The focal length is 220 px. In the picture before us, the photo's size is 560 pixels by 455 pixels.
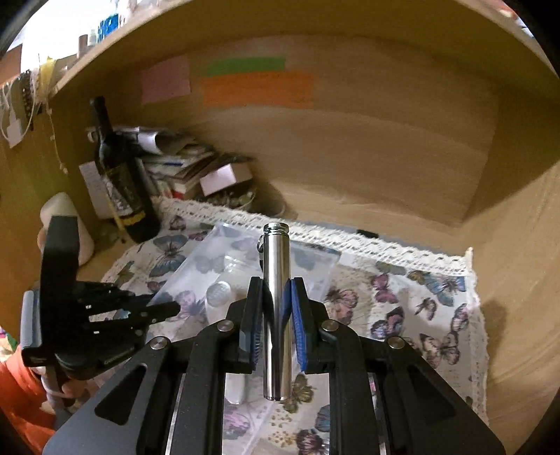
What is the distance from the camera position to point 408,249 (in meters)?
0.306

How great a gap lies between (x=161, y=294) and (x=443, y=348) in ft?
1.210

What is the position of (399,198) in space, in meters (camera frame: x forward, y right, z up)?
(0.340, 0.225, 0.060)

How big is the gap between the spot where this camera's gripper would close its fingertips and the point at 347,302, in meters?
0.183

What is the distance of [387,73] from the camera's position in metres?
0.218

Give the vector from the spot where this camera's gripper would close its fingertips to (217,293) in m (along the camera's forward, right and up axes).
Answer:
(0.117, -0.070, -0.038)

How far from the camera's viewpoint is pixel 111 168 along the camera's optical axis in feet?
0.890

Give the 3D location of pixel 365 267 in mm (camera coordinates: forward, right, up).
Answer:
(308, 140, -55)

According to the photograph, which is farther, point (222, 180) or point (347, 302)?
point (222, 180)

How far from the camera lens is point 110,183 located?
28.1 cm

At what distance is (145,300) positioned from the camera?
0.192m

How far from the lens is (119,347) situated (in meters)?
0.118

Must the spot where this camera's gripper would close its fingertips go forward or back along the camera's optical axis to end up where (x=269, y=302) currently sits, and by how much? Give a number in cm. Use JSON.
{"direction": "back", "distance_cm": 2.1}

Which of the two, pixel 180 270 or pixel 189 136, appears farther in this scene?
pixel 189 136

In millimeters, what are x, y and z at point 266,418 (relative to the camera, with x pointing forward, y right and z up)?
(164, -8, -196)

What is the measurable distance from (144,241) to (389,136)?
475 mm

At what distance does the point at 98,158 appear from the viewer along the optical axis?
26.0 centimetres

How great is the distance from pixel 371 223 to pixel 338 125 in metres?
0.197

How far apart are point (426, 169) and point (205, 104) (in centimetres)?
41.5

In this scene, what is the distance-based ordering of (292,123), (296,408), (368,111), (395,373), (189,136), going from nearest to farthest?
(395,373) → (296,408) → (368,111) → (292,123) → (189,136)

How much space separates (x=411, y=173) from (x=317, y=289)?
24.9cm

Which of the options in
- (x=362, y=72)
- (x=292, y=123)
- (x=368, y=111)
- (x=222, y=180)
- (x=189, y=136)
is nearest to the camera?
(x=362, y=72)

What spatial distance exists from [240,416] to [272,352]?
6.05 inches

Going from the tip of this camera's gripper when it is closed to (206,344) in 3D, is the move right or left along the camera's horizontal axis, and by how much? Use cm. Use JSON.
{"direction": "left", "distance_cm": 2.5}

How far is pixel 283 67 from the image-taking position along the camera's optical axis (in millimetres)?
266

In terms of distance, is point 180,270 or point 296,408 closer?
point 296,408

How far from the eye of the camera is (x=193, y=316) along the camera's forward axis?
25.8cm
